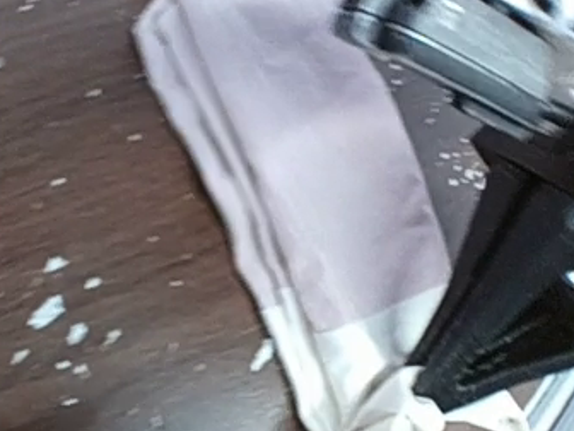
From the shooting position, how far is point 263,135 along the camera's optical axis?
0.206 m

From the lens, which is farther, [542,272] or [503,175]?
[503,175]

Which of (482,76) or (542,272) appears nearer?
(482,76)

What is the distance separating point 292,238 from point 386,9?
9.4 centimetres

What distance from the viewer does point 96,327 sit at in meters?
0.150

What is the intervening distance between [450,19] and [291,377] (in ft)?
0.380

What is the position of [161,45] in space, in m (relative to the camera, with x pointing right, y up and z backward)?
(-0.044, 0.061, -0.197)

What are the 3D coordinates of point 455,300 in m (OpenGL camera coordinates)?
(0.053, -0.026, -0.173)

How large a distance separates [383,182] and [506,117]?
0.097 metres

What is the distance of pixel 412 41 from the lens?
12.0 centimetres

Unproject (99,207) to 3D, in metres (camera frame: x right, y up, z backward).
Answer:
(-0.055, 0.002, -0.163)

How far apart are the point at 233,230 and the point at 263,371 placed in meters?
0.046

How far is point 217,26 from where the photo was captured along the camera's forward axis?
8.41 inches

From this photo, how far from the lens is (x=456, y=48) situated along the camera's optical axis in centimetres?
12.2

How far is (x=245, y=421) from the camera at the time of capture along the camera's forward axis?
0.164 m

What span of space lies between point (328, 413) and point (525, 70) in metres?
0.118

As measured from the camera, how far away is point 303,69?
23.1 cm

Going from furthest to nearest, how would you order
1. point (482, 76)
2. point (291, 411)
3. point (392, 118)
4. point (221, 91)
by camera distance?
point (392, 118) → point (221, 91) → point (291, 411) → point (482, 76)

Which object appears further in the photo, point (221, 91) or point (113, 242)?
point (221, 91)

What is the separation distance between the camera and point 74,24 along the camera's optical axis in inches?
7.11

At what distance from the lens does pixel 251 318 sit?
0.177 meters

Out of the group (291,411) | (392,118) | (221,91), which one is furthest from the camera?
(392,118)
